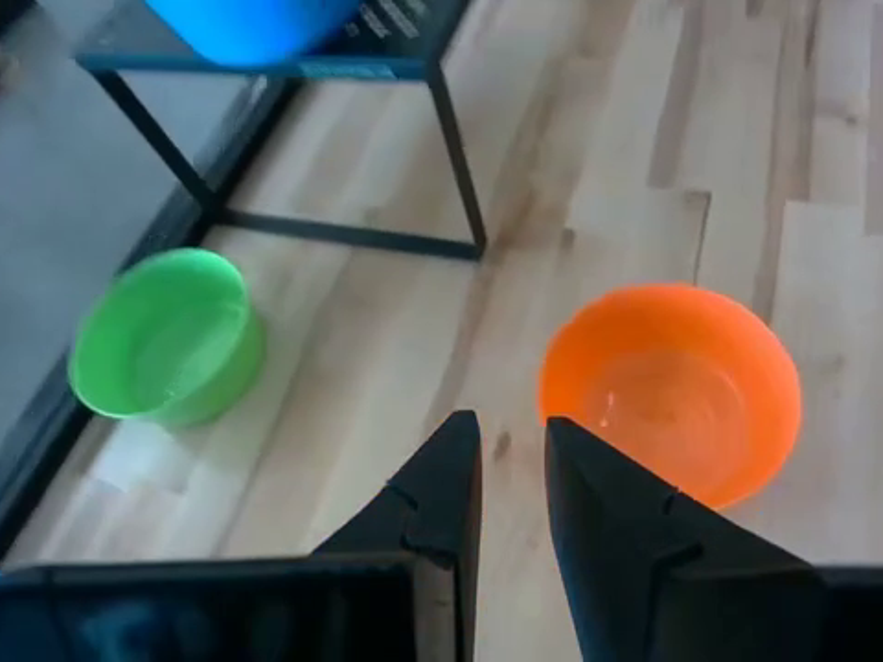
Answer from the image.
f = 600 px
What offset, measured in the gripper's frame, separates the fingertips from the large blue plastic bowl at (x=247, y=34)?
10.7 cm left, 9.2 cm up and 19.6 cm forward

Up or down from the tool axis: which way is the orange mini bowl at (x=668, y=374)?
down

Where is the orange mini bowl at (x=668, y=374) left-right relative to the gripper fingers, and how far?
10.3 cm right

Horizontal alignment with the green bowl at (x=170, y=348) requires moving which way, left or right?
left

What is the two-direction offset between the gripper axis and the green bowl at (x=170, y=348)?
21.3 cm left and 9.2 cm down

